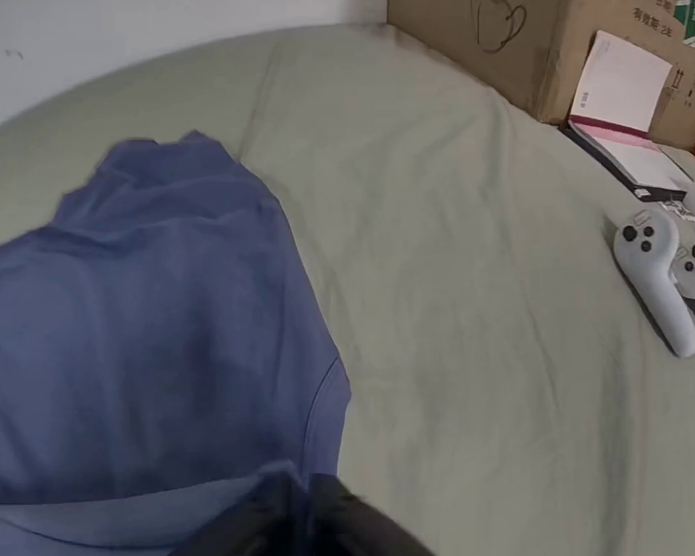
Estimate the distance from the camera to the spot at pixel (x=553, y=460). In inches, please.
Answer:
About 6.6 inches.
What is the direct line distance between the spot at pixel (x=105, y=277) and the spot at pixel (x=298, y=253) in inches?
Answer:
About 5.9 inches.
Camera-to-spot at pixel (x=298, y=253) range in inches?
Answer:
About 10.0 inches.
